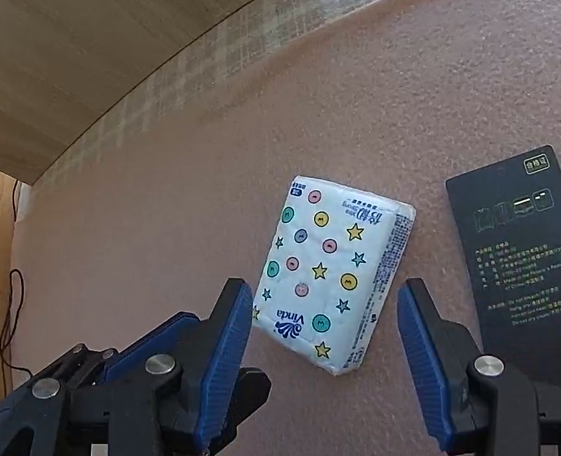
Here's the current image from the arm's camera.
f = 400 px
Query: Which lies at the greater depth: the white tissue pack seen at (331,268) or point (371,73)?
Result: point (371,73)
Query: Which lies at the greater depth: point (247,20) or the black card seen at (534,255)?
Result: point (247,20)
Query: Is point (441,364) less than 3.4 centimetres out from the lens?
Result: no
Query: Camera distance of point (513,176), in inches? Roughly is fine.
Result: ~6 inches
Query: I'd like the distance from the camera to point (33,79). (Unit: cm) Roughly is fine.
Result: ~34 centimetres
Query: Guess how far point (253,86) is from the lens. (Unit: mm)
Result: ~250 millimetres
